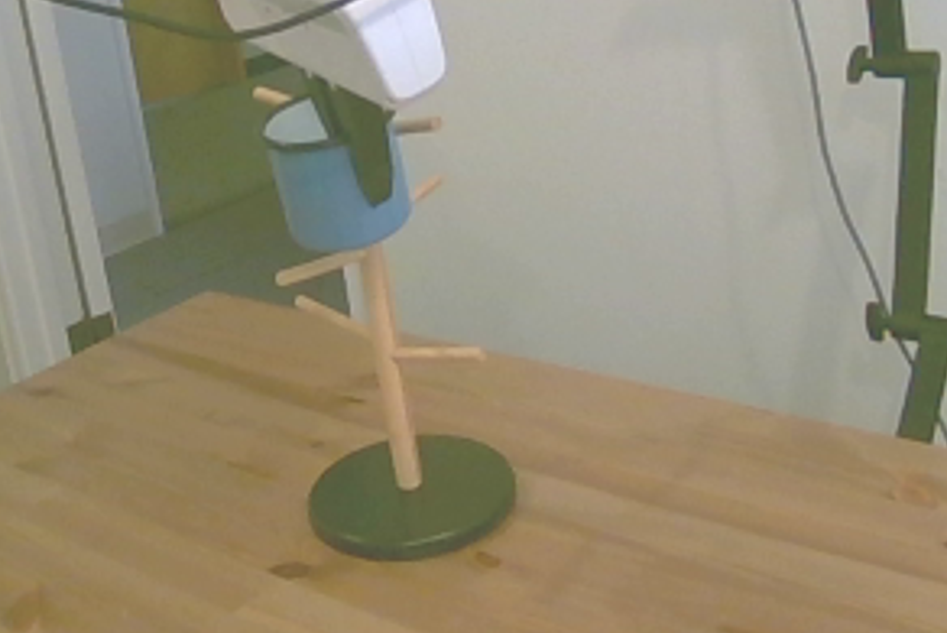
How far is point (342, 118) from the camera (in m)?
0.744
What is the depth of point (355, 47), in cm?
66.0
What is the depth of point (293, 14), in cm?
70.8
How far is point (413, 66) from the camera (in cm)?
64.9
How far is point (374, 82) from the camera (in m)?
0.661
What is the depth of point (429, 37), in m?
0.651
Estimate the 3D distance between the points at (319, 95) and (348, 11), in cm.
13.3
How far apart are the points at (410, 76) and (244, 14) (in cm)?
16.3
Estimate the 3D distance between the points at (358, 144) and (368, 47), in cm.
12.1
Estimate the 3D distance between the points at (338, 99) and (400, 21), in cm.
10.6
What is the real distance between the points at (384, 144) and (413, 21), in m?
0.133
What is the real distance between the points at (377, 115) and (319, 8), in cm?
9.2
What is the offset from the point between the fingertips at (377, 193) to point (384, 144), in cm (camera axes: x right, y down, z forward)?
0.4, -3.0, -2.4
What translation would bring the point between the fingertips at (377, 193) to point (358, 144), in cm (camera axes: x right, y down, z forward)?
-1.1, -3.0, -3.7
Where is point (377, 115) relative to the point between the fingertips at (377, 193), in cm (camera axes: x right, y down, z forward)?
0.1, -4.7, -3.7
